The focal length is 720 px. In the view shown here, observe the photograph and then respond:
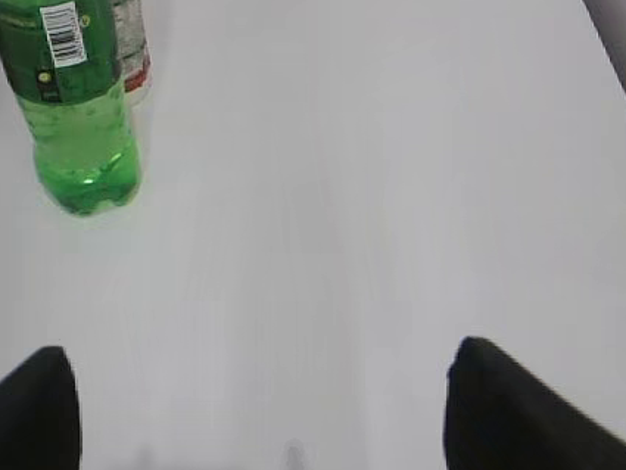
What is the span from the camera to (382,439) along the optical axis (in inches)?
13.45

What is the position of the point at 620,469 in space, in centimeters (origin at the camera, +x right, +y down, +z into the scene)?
(3.5, 2.6, 8.3)

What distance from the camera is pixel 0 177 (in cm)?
41.8

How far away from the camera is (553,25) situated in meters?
0.513

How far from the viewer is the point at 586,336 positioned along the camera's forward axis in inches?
14.85

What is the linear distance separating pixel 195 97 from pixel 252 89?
1.48 inches

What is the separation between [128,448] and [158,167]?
0.557 feet

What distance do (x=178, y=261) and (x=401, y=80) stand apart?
194mm

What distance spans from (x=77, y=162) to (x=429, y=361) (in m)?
0.211

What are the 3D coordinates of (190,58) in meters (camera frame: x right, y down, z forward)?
(-0.082, -0.118, 0.481)

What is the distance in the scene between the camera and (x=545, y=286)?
1.289 feet

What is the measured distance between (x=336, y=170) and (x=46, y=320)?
18.5 cm

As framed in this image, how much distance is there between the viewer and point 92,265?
1.272 ft

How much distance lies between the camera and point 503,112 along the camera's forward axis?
1.522 ft

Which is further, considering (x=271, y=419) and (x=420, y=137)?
(x=420, y=137)

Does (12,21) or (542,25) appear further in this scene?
(542,25)

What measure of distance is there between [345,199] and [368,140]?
0.158ft

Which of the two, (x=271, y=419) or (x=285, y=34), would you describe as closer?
(x=271, y=419)

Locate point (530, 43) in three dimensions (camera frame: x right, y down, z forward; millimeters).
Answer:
(146, -129, 502)

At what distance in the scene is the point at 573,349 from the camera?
14.67 inches

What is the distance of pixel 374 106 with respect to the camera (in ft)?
1.519
